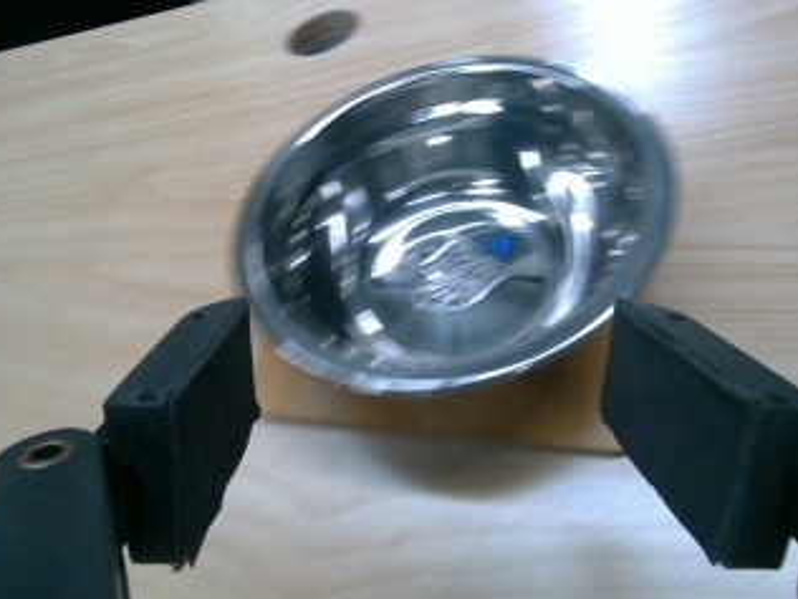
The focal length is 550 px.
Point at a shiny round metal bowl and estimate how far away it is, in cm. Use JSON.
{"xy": [453, 231], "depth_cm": 20.8}
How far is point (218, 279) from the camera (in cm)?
25.1
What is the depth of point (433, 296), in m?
0.200
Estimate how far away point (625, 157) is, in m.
0.174
